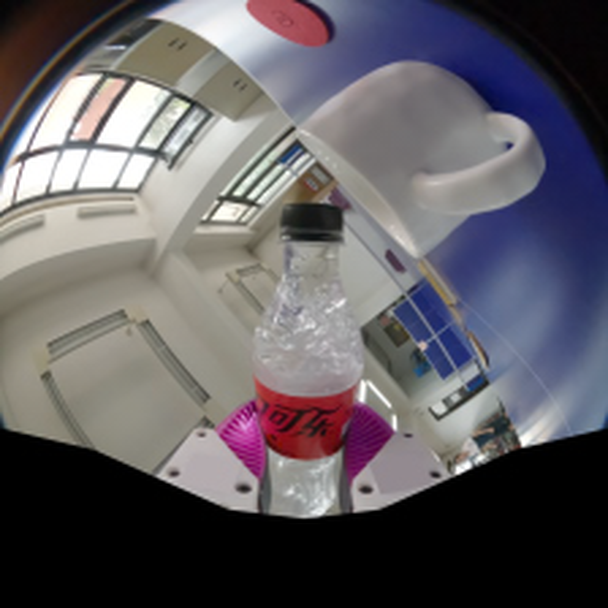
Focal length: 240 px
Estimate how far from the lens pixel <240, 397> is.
330.9 centimetres
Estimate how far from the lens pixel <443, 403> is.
686.2 centimetres
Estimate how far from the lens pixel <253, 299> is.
453.4 centimetres
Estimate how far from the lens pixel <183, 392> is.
258.8 centimetres
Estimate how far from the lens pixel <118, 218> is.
256.6 centimetres
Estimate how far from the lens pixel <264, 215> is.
620.6 centimetres
